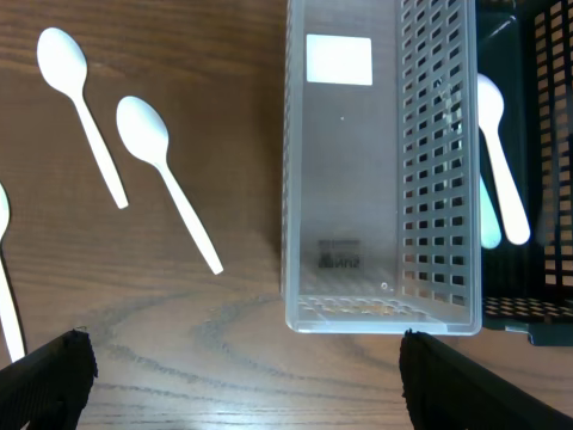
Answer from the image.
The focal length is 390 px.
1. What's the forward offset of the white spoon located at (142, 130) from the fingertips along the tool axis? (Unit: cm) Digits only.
25.5
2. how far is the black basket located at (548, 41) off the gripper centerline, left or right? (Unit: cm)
26.6 right
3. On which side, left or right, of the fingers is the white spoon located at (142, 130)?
left
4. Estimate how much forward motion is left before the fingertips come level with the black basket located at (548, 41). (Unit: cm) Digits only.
29.7
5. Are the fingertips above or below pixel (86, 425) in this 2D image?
above
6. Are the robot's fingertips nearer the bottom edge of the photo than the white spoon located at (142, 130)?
yes
